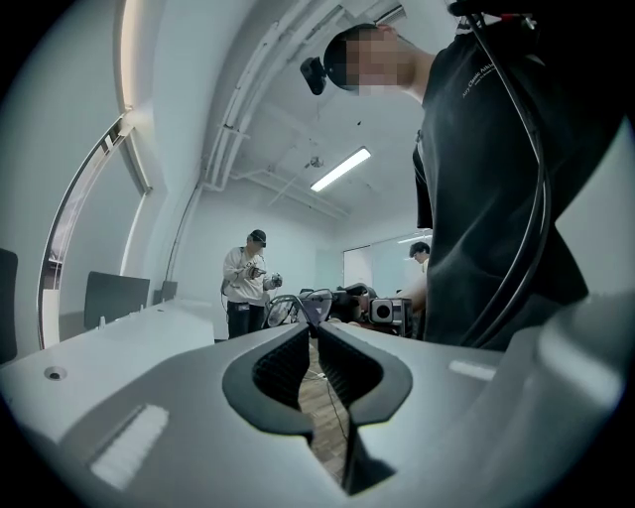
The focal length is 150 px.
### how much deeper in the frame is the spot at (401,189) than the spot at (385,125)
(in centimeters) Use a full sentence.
Measured from the camera, the spot at (401,189) sits behind the spot at (385,125) by 126 cm.

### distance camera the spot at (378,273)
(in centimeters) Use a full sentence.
From the viewpoint of this photo, the spot at (378,273) is 310 cm away.

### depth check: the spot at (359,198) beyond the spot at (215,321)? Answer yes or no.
Yes.

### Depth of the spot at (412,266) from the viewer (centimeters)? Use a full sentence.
The camera is separated from the spot at (412,266) by 266 cm.

